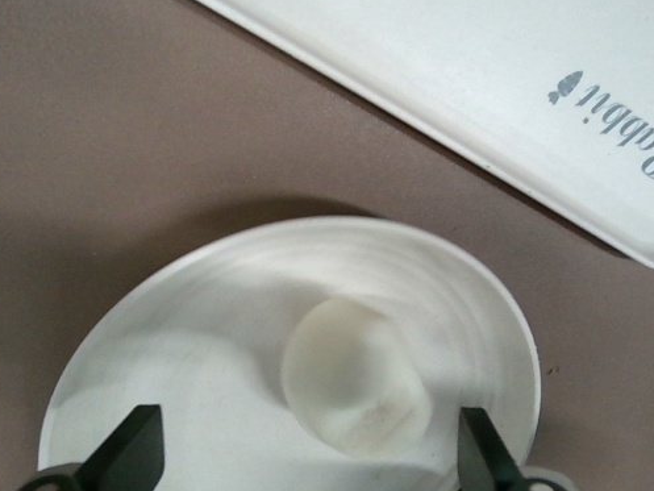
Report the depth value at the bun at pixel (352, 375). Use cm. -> 18.8 cm
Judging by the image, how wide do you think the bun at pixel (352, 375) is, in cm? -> 5.0 cm
